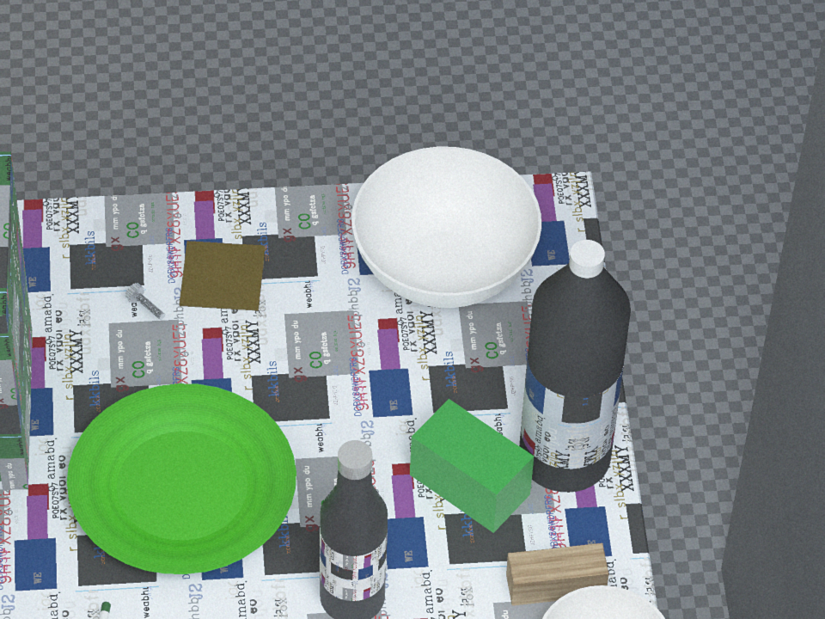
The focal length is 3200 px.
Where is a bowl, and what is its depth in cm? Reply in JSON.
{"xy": [446, 225], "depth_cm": 319.0}
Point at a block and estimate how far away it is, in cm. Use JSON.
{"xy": [471, 465], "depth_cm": 294.8}
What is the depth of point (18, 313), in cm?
292.7
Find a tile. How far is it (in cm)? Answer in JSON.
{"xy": [222, 275], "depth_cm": 314.7}
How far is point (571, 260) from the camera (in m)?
2.785
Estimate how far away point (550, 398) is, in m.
2.898
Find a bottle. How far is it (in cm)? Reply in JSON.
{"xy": [353, 539], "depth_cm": 280.6}
